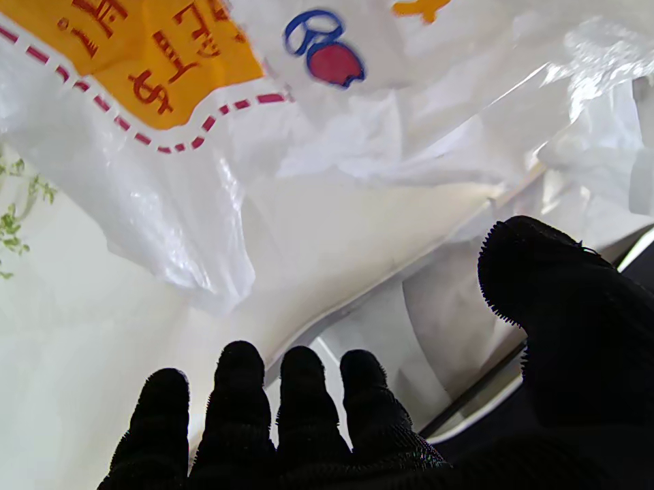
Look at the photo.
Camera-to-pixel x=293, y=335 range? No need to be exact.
21 inches from the camera.
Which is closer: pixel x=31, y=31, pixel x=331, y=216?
That's pixel x=31, y=31.
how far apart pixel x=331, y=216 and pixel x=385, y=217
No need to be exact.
About 3 inches apart.
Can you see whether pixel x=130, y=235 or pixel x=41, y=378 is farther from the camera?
It would be pixel x=41, y=378.
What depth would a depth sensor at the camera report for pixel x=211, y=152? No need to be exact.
Close to 6 inches.
